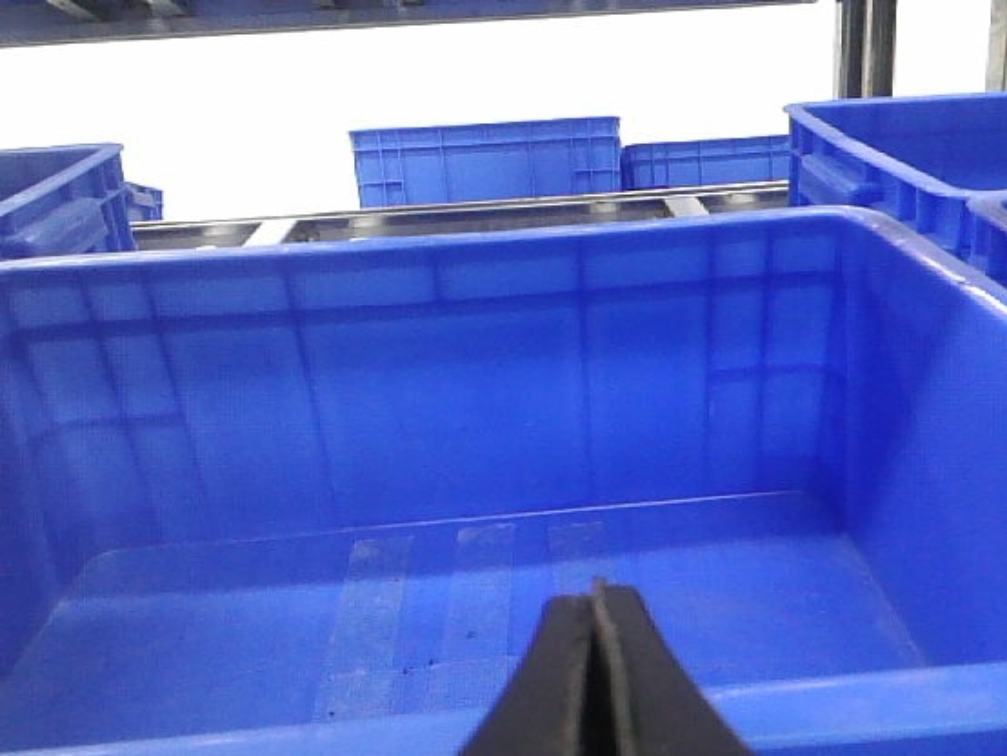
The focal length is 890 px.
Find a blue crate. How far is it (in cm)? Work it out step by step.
Position in the image: (518, 159)
Opposite edges: (357, 169), (618, 153)
Size in pixels = sqrt((618 - 357)^2 + (169 - 153)^2) = 261 px
Physical size ≈ 36.7 cm
Depth = focal length * physical size / size in pixels = 890 * 36.7 / 261 = 125.1 cm
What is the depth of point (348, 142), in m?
1.246
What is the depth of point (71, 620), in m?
0.418
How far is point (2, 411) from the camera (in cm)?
40.0
